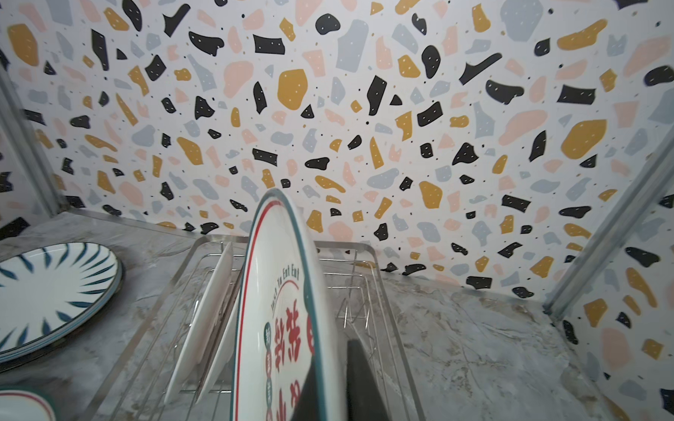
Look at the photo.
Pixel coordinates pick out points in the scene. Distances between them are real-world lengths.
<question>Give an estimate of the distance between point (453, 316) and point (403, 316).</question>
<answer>In the real scene, point (453, 316) and point (403, 316) are separated by 0.106m, point to point.</answer>
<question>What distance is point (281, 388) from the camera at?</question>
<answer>The distance between the lens and point (281, 388) is 0.148m.</answer>
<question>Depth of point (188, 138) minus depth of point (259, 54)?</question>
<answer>The camera's distance to point (188, 138) is greater than its distance to point (259, 54) by 0.087m.</answer>
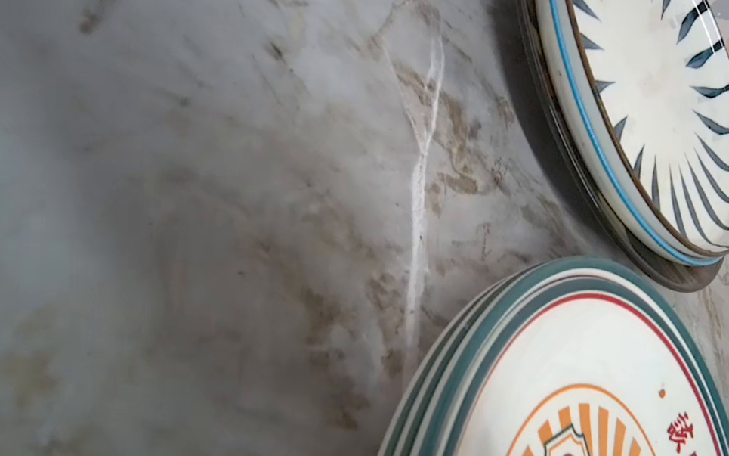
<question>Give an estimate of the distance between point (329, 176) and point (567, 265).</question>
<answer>In the real scene, point (329, 176) and point (567, 265) are separated by 0.079m, point to point.</answer>
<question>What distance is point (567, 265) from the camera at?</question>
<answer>The distance between the lens and point (567, 265) is 0.154m.</answer>
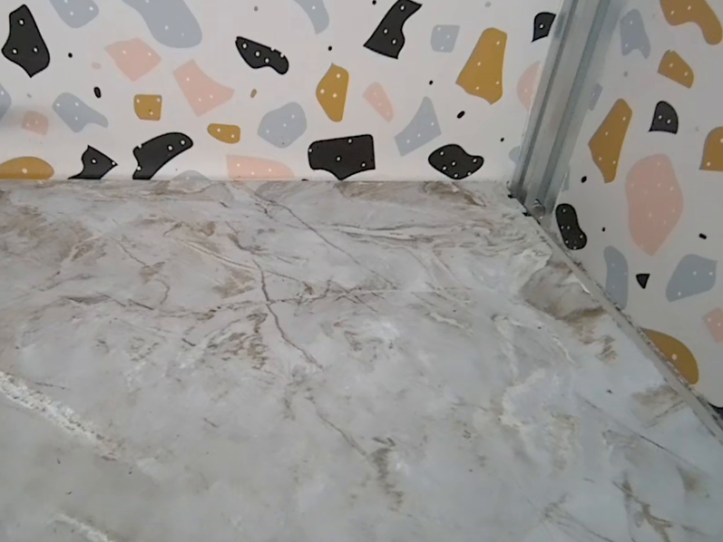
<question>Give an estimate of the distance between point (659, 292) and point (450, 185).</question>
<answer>In the real scene, point (659, 292) and point (450, 185) are separated by 0.163m, point to point.</answer>
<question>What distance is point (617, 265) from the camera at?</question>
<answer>The distance between the lens and point (617, 265) is 0.490m.</answer>
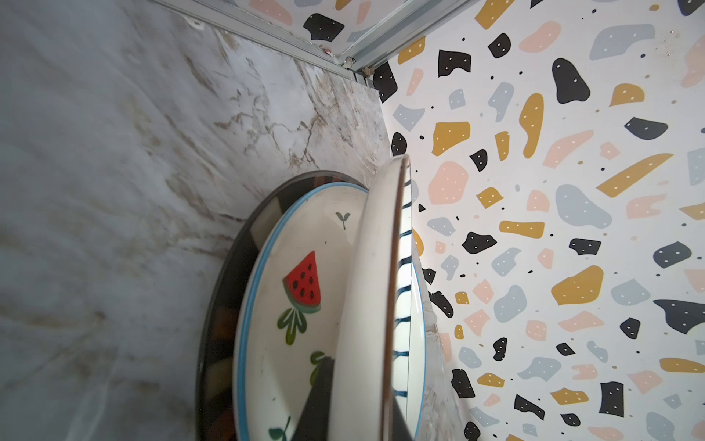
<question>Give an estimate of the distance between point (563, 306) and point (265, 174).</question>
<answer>In the real scene, point (563, 306) and point (265, 174) are separated by 0.411m, point to point.</answer>
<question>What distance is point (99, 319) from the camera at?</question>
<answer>The distance between the lens and point (99, 319) is 0.093m.</answer>
